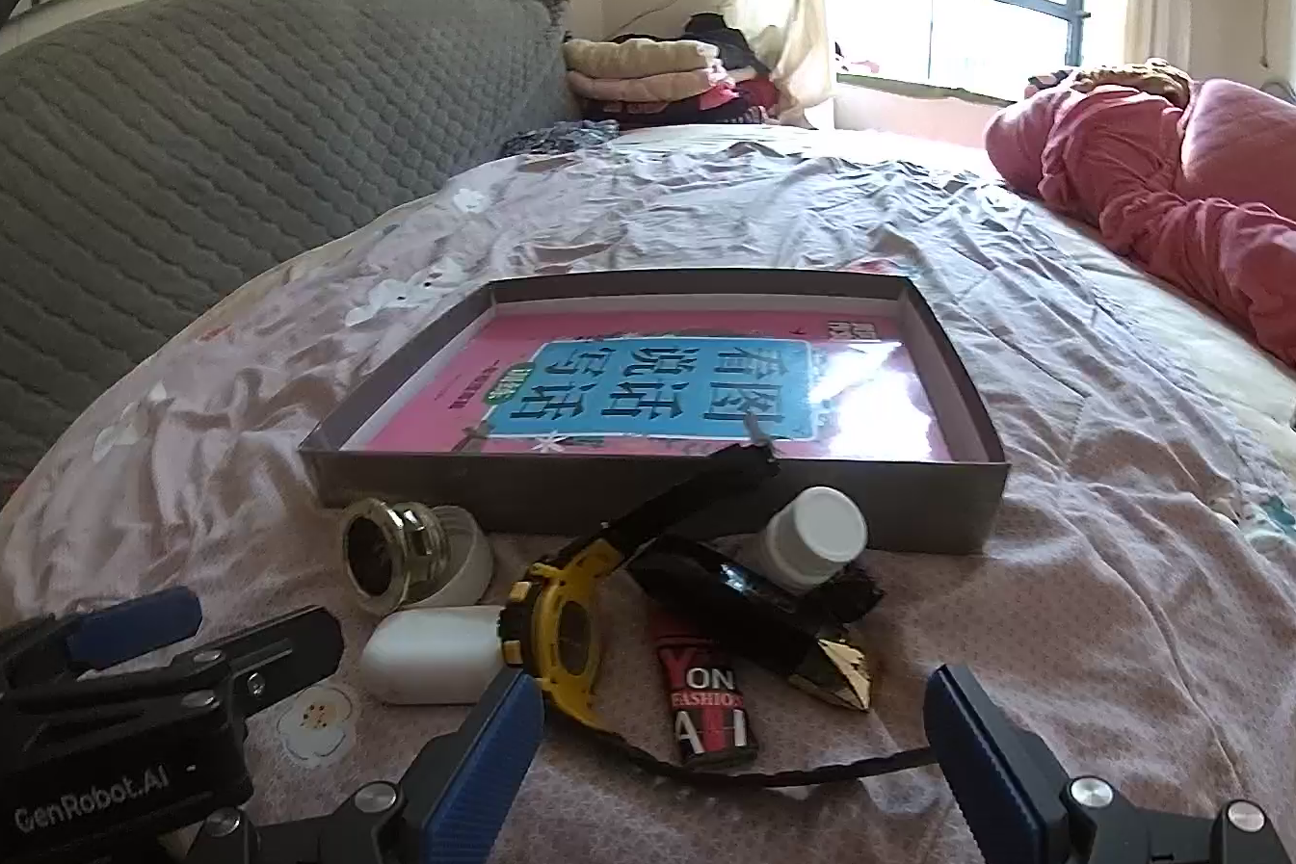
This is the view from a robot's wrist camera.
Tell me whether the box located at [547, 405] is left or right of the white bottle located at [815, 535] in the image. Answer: Left
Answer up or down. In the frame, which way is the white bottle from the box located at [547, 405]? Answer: Down
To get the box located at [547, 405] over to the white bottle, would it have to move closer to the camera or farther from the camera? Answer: Closer
